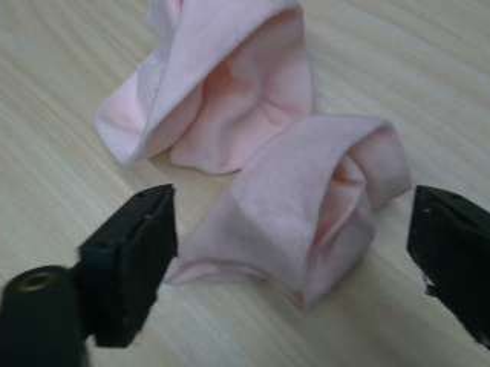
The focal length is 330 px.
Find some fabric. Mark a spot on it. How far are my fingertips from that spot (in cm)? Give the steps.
Where the fingertips would meet: at (289, 202), depth ~ 11.2 cm
Fabric: at (215, 94), depth ~ 13.8 cm
Ahead = object depth - fingertip depth = 13.8 - 11.2 = 2.6 cm
Right of the fingertips ~ -2.9 cm
Down from the fingertips ~ -4.4 cm
Straight-line distance = sqrt(ahead**2 + right**2 + down**2) = sqrt(2.6**2 + (-2.9)**2 + (-4.4)**2) = 5.9 cm
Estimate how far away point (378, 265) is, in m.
0.137
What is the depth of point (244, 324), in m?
0.139
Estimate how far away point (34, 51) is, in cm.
18.3
